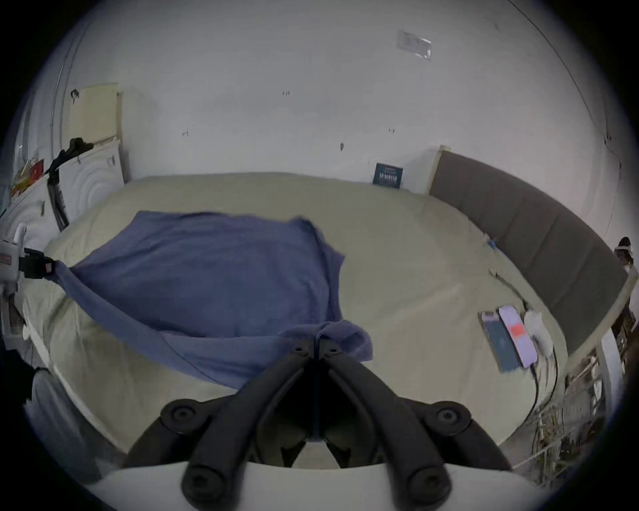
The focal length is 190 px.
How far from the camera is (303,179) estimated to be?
90.7cm

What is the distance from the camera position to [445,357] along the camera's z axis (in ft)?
0.71

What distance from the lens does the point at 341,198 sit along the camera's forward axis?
68.4 centimetres

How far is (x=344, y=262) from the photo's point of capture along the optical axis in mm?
368

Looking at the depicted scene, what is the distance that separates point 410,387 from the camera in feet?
0.60

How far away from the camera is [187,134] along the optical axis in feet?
2.73

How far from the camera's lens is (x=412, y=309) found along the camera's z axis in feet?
0.94

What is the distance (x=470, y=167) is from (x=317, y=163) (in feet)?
2.69

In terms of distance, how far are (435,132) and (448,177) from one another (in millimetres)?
335

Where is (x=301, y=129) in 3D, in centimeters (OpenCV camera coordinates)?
(-10.0, -69.6, 88.9)

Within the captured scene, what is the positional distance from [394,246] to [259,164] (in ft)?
3.05

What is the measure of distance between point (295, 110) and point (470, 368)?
1203mm

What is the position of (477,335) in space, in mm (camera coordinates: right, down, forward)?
(285, 144, 243)

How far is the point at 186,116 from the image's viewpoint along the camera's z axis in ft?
2.49

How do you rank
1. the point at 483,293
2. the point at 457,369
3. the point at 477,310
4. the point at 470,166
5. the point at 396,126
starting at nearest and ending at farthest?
the point at 457,369 → the point at 477,310 → the point at 483,293 → the point at 470,166 → the point at 396,126

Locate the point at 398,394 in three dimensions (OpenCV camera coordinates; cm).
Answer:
(9.7, 17.0, 17.8)

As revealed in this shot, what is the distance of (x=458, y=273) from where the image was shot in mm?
374

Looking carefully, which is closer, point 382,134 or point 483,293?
point 483,293

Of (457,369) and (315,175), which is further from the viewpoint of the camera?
(315,175)

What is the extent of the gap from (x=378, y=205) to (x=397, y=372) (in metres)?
0.58

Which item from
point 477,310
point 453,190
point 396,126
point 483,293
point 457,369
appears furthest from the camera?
point 396,126

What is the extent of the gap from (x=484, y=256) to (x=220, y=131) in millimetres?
1372

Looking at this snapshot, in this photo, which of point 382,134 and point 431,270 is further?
point 382,134
